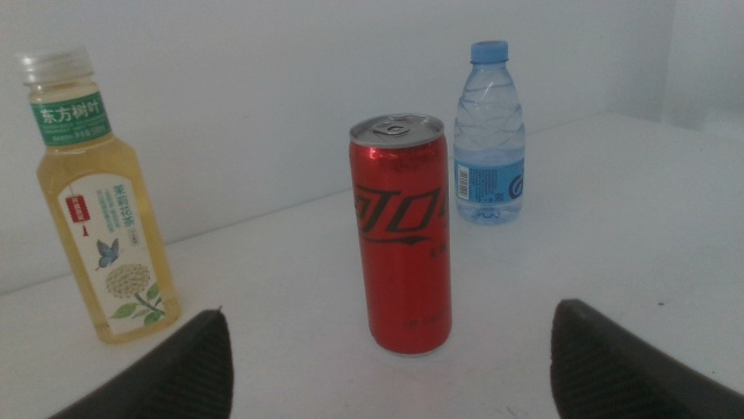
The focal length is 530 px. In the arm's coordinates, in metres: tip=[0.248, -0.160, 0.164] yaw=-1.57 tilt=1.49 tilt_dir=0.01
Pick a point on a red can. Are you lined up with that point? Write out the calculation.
Red can: pixel (399, 143)
Spot straight below the gripper: below the image
Error right in the image ≈ 0.010 m
Error up in the image ≈ 0.167 m
Image right, in the arm's axes = (cos(yaw), sin(yaw)) = (cos(-1.57), sin(-1.57)) = (0.001, -1.000)
Image up, in the arm's axes = (-sin(yaw), cos(yaw)) = (1.000, 0.001)
Move = error right × image right + error up × image up = 0.010 × (0.001, -1.000) + 0.167 × (1.000, 0.001) = (0.167, -0.010) m
Goal = tip + move = (0.248, -0.160) + (0.167, -0.010) = (0.415, -0.170) m
Length of the move = √(0.167² + (-0.010)²) = 0.167 m
Lined up (within 0.02 m)? 0.167 ≥ 0.02, so no
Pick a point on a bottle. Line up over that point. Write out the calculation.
Bottle: pixel (88, 174)
Spot straight below the gripper: below the image
Error right in the image ≈ -0.184 m
Error up in the image ≈ 0.216 m
Image right, in the arm's axes = (cos(yaw), sin(yaw)) = (cos(-1.57), sin(-1.57)) = (0.001, -1.000)
Image up, in the arm's axes = (-sin(yaw), cos(yaw)) = (1.000, 0.001)
Move = error right × image right + error up × image up = -0.184 × (0.001, -1.000) + 0.216 × (1.000, 0.001) = (0.216, 0.184) m
Goal = tip + move = (0.248, -0.160) + (0.216, 0.184) = (0.464, 0.024) m
Length of the move = √(0.216² + 0.184²) = 0.284 m
Lined up already (within 0.02 m)? 0.284 ≥ 0.02, so no
